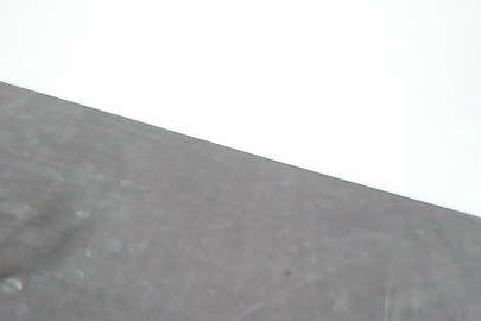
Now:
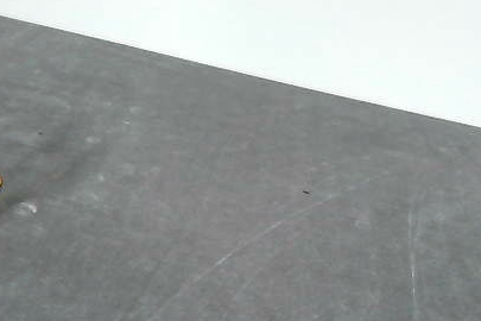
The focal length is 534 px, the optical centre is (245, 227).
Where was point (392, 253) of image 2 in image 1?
out of view
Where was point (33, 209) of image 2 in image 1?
[19, 286]
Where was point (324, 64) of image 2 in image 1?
[310, 145]
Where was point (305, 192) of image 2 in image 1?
[286, 272]
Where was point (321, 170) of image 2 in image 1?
[302, 250]
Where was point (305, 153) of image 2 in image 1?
[288, 233]
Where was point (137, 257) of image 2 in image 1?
out of view
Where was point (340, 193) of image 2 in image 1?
[319, 274]
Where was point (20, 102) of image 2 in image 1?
[15, 173]
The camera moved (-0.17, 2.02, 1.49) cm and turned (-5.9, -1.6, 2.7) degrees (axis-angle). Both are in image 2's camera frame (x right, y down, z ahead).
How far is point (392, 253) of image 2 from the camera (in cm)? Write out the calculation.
Match in image 1: out of view, so can't triangulate
Depth by eye ≈ 41.2 cm
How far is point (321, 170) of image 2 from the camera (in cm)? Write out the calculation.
Match in image 1: (302, 250)
Lens distortion: small
Corrected for the turn = (302, 250) rotated by (5.9, 1.6, -2.7) degrees = (317, 192)
Disparity in y = 192 - 170 = 22 px
Pixels from centre = 192 - 227 = -35 px
Depth = (focal length · move down - pixels from centre · move ahead) / disparity = (534 · 2.02 - (-35) · 1.49) / 22 = (1078.68 - (-52.15)) / 22 = 1130.83 / 22 = 51.4 cm
